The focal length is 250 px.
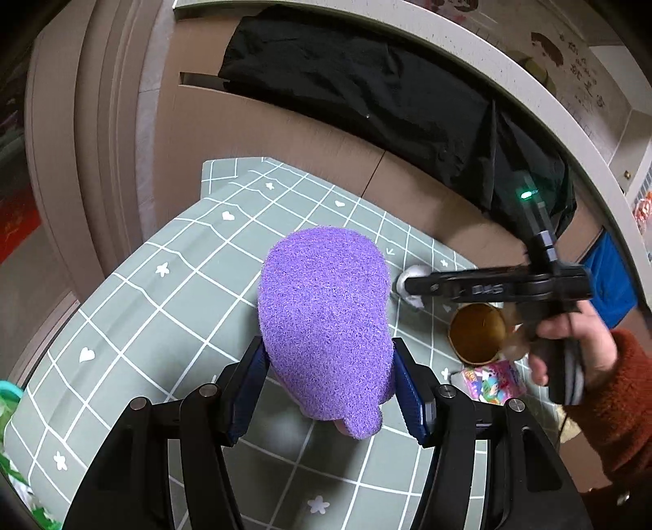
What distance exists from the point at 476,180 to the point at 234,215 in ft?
1.067

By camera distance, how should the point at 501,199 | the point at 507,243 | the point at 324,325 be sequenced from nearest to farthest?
the point at 324,325, the point at 501,199, the point at 507,243

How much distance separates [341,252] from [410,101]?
0.949ft

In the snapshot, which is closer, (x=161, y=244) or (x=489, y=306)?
(x=161, y=244)

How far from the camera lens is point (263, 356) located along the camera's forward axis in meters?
0.108

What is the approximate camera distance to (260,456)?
0.122m

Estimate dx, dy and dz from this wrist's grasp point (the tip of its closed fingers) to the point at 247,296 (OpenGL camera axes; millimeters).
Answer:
(-66, 17, -71)

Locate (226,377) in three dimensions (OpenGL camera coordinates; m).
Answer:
(-0.038, -0.039, -0.084)

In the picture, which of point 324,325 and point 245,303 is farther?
point 245,303

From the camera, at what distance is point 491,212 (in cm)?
33.7

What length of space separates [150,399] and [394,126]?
404 millimetres

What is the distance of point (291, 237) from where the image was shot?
131 mm

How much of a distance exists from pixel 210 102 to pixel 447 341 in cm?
54.4

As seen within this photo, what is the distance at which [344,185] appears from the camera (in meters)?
0.399

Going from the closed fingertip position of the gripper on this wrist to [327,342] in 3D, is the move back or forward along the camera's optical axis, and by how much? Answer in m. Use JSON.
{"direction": "back", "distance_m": 0.028}

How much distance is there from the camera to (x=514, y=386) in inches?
7.99

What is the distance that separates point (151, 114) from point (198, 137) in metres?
0.157

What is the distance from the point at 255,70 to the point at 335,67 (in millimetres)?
135

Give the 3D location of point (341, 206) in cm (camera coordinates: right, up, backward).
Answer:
(2.1, 10.2, -35.9)

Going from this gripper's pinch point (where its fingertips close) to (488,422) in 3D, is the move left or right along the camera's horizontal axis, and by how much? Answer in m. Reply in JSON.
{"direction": "right", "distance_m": 0.055}

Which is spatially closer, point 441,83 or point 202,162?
point 441,83

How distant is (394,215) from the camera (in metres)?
0.405

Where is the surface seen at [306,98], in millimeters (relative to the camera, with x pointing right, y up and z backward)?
(-32, 267, -310)

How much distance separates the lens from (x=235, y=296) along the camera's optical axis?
0.197m

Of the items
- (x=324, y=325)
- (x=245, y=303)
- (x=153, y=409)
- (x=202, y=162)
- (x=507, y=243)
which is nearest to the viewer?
(x=153, y=409)

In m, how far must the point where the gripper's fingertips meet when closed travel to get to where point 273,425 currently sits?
0.073

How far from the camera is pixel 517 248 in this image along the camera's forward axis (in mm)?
359
